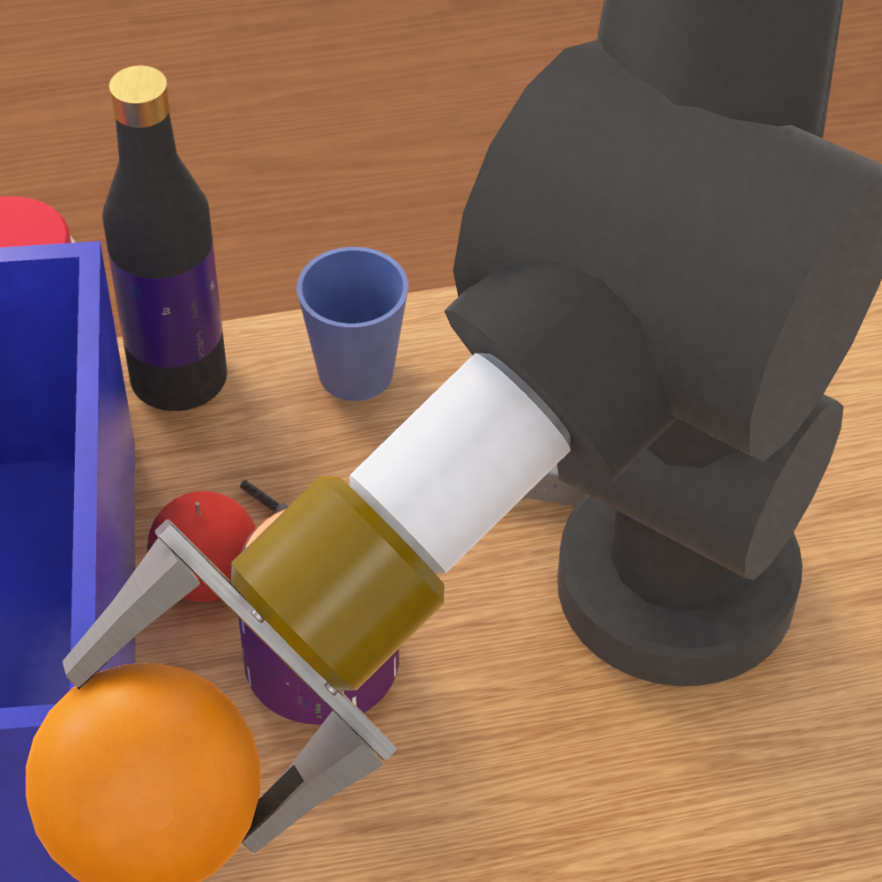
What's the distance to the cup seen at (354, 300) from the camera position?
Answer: 1.235 meters
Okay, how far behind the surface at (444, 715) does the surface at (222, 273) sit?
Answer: 1.386 meters
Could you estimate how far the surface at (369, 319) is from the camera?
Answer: 1.244 meters
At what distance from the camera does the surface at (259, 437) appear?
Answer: 1.216 meters
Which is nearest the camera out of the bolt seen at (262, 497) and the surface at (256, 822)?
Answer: The surface at (256, 822)
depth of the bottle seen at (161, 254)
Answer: 1.126 meters
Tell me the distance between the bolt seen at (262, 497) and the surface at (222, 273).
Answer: 1.331 meters
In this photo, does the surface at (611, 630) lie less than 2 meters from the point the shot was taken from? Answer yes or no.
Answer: Yes
